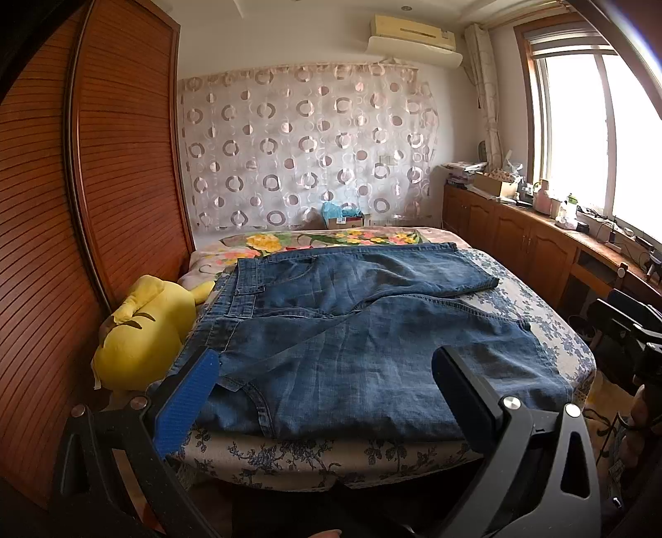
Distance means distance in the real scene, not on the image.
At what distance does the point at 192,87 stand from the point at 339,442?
7.896 ft

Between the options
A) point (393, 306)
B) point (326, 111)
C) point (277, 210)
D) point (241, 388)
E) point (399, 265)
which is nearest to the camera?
point (241, 388)

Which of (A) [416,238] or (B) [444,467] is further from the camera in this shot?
(A) [416,238]

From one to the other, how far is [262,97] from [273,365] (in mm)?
2102

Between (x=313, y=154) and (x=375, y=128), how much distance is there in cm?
56.9

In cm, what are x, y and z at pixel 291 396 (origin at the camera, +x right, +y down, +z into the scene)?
(-3.5, 12.3, 24.7)

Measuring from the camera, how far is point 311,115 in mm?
1760

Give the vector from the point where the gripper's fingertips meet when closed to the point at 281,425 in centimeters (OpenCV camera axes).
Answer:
(-4.0, 10.5, 8.3)

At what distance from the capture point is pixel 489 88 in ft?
4.48

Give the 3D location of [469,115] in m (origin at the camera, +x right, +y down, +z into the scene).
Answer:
(1.379, -1.549, 1.773)

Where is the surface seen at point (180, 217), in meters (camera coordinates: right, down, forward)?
(-0.726, -0.311, 1.117)

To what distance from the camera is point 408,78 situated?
1.62 metres

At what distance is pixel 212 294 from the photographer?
0.47m

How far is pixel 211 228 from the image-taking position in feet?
6.94

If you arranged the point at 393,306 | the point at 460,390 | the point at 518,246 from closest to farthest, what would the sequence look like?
1. the point at 460,390
2. the point at 393,306
3. the point at 518,246

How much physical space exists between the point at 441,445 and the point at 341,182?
211.3 cm

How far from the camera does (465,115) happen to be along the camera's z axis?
5.830 ft

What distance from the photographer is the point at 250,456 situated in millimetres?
198

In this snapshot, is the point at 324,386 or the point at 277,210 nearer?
the point at 324,386

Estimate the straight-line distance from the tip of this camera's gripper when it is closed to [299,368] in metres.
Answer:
0.16

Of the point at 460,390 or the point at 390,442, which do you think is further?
the point at 390,442

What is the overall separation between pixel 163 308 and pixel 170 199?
2.352 feet

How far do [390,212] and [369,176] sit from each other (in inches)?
14.50

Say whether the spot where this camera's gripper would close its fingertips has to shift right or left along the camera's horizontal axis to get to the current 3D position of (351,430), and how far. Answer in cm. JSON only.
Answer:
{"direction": "right", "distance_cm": 2.5}

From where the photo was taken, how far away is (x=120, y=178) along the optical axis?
61.8 centimetres

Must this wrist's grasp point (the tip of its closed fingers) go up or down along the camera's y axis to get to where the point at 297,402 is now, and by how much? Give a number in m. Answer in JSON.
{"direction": "down", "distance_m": 0.091}

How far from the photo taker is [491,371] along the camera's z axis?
26.2 centimetres
